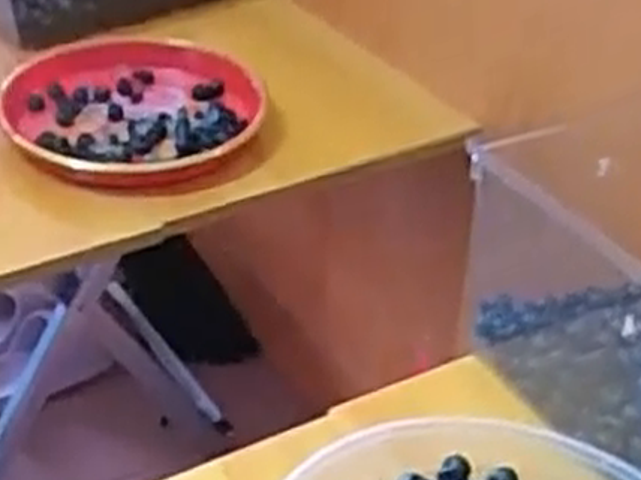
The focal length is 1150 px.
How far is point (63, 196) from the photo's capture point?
896 mm

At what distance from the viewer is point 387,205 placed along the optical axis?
1.373 metres

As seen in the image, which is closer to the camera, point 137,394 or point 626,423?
point 626,423

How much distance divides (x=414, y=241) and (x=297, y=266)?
0.147 metres

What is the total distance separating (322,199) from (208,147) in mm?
485

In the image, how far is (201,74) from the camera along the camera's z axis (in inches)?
40.23

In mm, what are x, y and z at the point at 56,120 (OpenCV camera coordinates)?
(-224, -103, 962)

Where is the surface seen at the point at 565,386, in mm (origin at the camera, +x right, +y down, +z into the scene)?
(135, 83, 681)

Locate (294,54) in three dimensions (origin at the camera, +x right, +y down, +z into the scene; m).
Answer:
(-0.027, -0.176, 1.104)

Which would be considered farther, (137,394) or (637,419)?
(137,394)

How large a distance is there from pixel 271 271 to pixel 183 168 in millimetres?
587

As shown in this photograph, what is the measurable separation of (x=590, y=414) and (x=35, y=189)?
463mm

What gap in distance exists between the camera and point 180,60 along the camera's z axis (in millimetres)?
1034

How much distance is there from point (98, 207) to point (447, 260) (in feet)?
2.092

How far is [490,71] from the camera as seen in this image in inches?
61.40

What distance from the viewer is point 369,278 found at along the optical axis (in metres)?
1.466

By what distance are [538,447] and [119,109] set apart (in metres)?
0.502

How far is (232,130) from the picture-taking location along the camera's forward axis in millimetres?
955

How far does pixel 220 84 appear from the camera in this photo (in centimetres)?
100.7

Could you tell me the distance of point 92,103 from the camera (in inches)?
39.04
